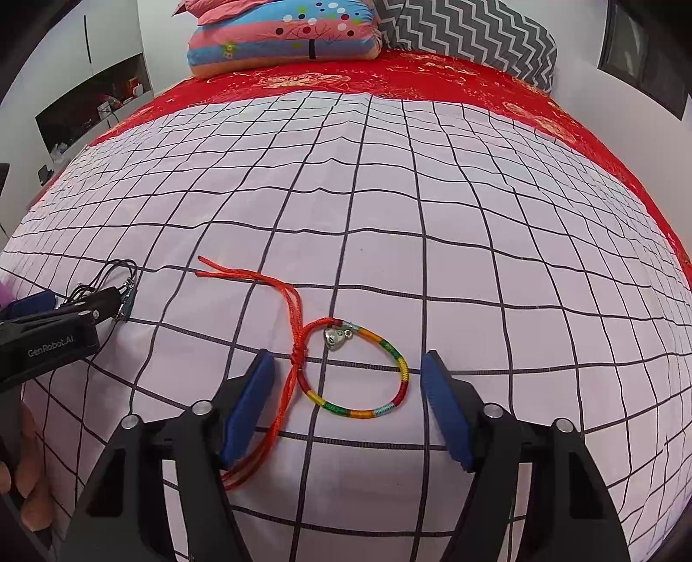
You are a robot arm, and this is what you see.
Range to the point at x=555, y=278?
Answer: Around 0.139 meters.
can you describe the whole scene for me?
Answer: a braided bracelet with colourful bands, loose red cords and a little silver charm lies on a white sheet with a black grid pattern, between two black gripper jaws with blue pads. another gripper comes in from the left, near a dark cord, with some fingers visible below it. behind the sheet there's red patterned fabric, with folded bedding and a zigzag pillow at the far end.
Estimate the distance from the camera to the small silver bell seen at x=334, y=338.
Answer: Around 0.116 meters.
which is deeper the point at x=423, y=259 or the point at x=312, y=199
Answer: The point at x=312, y=199.
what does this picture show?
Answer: a gripper's two blue-padded jaws on either side of a colourful string bracelet lying on a checked bed sheet.
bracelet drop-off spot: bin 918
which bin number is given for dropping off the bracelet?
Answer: the bracelet goes in bin 918.
